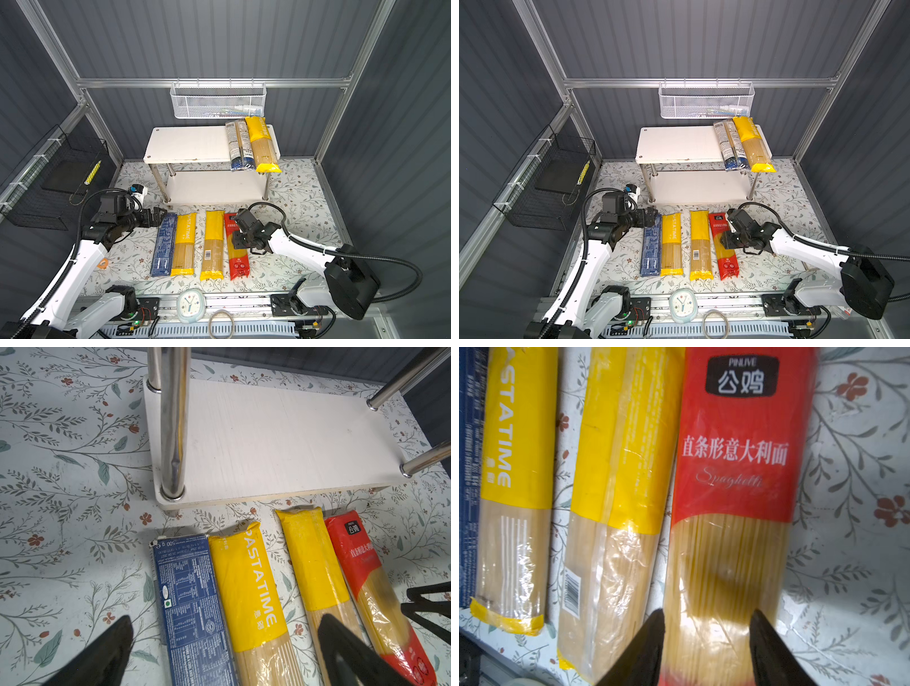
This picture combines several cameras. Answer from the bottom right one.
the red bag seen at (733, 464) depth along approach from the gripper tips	2.0 inches
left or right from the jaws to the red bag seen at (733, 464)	Right
